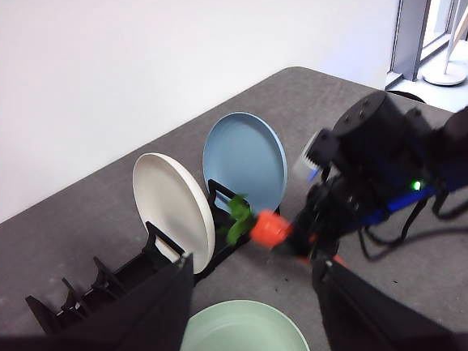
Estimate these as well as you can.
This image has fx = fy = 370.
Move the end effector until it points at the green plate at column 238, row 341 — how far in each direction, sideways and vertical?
0.023 meters left / 0.309 meters down
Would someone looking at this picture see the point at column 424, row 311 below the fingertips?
yes
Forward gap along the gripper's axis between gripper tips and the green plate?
0.296 meters
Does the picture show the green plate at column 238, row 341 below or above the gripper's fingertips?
below
